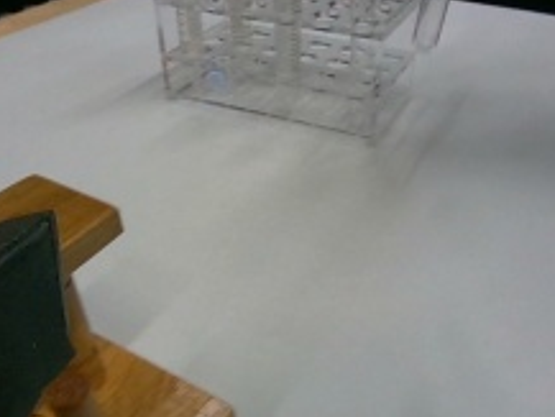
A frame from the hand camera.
Question: Does the gap between the lens and the spot at pixel column 144, row 124 exceed 90 centimetres? Write 1 for yes and 0 for no.
Answer: 0

Question: Could you work out the distance between the wooden rack at column 126, row 415 and the spot at pixel column 535, row 129?
Answer: about 30.4 centimetres

Question: Camera-to-wooden rack at column 126, row 415 range?
Answer: about 17.9 centimetres

Question: Find the distance between the spot at pixel column 535, row 129 and the camera.
Answer: about 35.7 centimetres

